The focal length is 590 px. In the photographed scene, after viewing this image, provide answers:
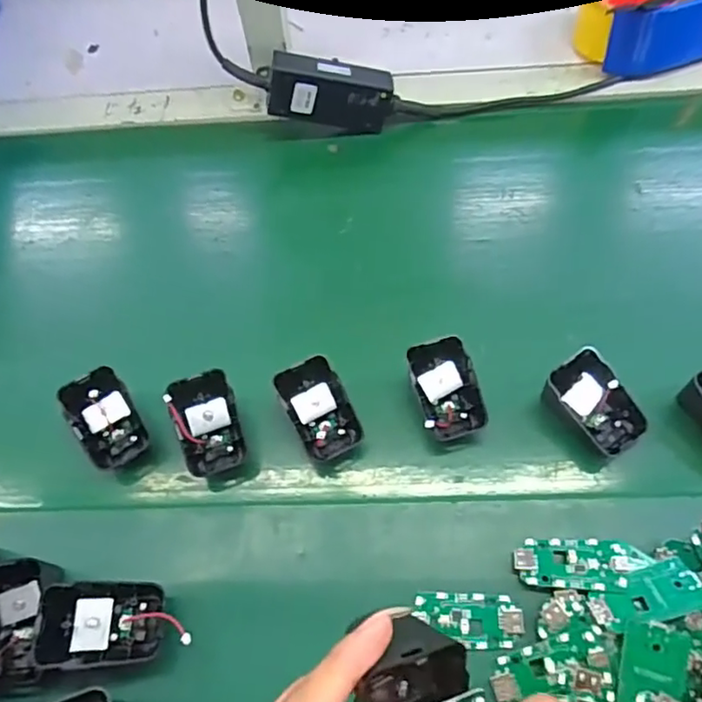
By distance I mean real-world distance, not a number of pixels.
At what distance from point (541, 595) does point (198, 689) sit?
212 mm

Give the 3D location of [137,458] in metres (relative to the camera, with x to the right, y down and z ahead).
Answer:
(-0.151, 0.076, 0.420)

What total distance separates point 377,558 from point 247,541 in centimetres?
8.6

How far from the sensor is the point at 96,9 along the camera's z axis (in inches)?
30.06

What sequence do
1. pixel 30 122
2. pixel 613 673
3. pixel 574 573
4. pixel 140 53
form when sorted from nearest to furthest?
pixel 613 673 → pixel 574 573 → pixel 30 122 → pixel 140 53

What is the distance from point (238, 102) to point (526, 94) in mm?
297

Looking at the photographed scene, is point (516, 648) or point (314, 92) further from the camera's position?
point (314, 92)

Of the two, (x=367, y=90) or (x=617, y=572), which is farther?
(x=367, y=90)

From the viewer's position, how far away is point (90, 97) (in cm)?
65.0

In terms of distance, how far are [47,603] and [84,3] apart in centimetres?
76.2

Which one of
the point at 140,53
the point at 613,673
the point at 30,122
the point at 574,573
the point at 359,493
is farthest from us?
the point at 140,53

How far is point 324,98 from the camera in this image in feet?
1.822

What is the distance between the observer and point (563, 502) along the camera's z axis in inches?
15.25

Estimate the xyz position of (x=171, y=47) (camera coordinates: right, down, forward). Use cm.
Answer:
(-20.9, -35.4, 69.0)

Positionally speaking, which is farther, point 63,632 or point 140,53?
point 140,53

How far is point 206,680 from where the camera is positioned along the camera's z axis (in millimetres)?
351

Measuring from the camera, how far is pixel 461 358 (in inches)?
16.61

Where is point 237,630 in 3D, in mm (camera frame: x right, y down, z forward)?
(-68, 169, 358)

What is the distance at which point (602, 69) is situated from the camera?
60.1cm

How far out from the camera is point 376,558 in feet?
1.220

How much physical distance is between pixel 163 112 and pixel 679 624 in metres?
0.630

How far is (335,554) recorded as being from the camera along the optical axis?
371 mm

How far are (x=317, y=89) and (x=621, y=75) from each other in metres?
0.311
